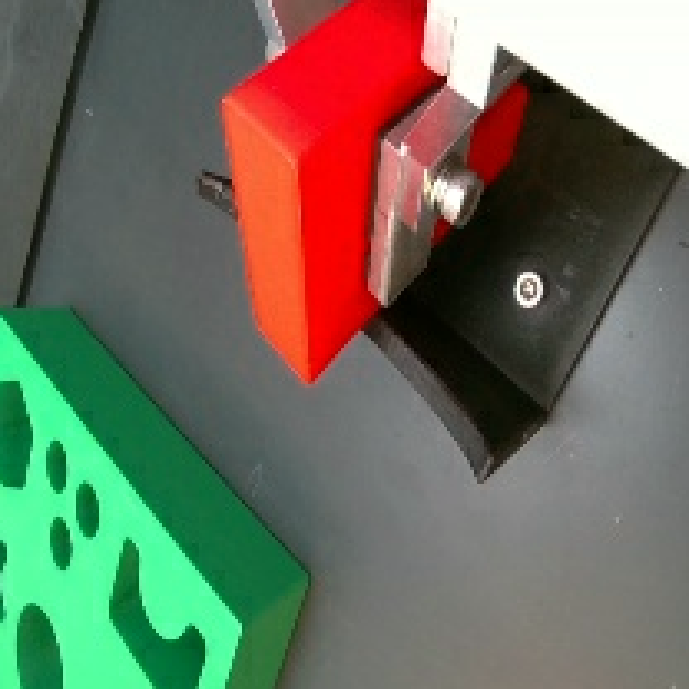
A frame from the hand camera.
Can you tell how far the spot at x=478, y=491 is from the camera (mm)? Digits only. 206
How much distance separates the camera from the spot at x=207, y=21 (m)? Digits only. 0.28
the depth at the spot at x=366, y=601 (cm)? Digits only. 23
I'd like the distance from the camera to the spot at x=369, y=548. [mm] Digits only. 233
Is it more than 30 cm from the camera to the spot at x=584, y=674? No.
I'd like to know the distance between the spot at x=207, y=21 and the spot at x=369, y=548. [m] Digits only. 0.22
